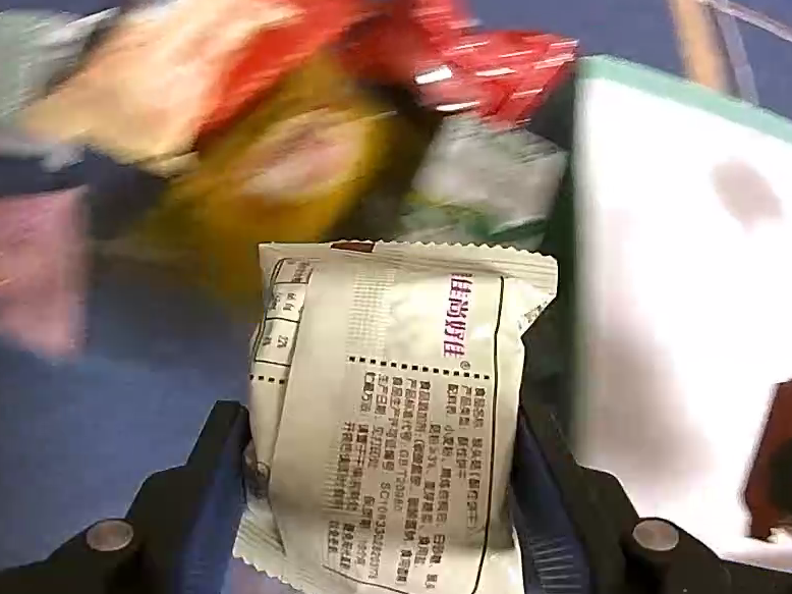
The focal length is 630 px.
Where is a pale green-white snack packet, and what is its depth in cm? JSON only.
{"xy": [394, 424], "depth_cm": 10.0}
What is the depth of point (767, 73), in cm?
32.6
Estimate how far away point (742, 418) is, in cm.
23.6
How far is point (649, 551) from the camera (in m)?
0.07
